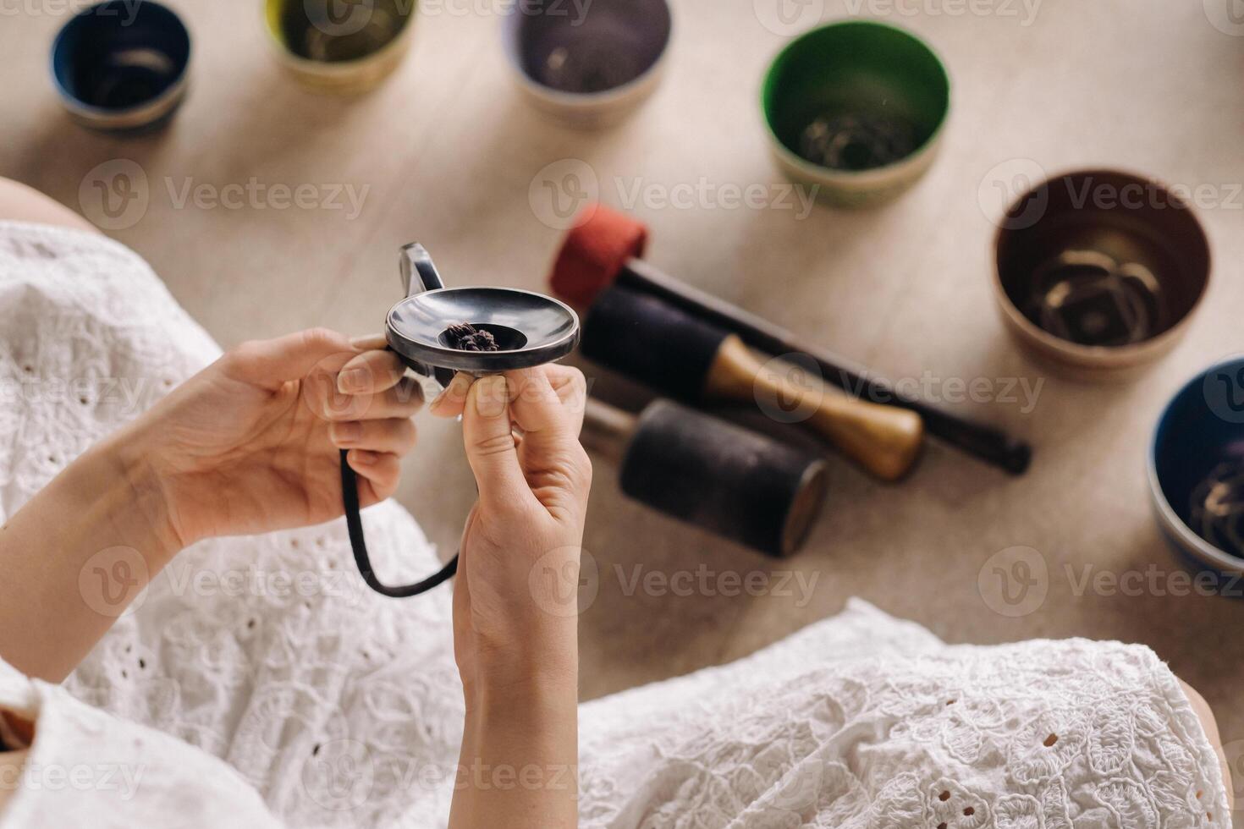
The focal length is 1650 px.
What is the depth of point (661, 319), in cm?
87.2
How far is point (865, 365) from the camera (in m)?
0.900
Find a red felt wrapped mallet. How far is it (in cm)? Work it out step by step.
Pixel: (624, 267)
Edges: (565, 241), (1027, 461)
Size in pixels = sqrt((1027 - 565)^2 + (461 - 241)^2) = 512 px
Physical size ≈ 27.4 cm
Depth = focal length * physical size / size in pixels = 1650 * 27.4 / 512 = 88.3 cm
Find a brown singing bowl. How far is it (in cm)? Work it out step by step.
Pixel: (1098, 272)
Edges: (999, 302), (1206, 240)
Size in pixels = sqrt((1206 - 999)^2 + (302 - 240)^2) = 216 px
Physical size ≈ 11.5 cm
Depth = focal length * physical size / size in pixels = 1650 * 11.5 / 216 = 87.8 cm
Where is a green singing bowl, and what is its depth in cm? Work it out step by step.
Pixel: (856, 110)
Edges: (784, 169), (931, 50)
Size in pixels = sqrt((931 - 784)^2 + (169 - 50)^2) = 189 px
Physical size ≈ 10.6 cm
Depth = focal length * physical size / size in pixels = 1650 * 10.6 / 189 = 92.5 cm
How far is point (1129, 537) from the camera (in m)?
0.848
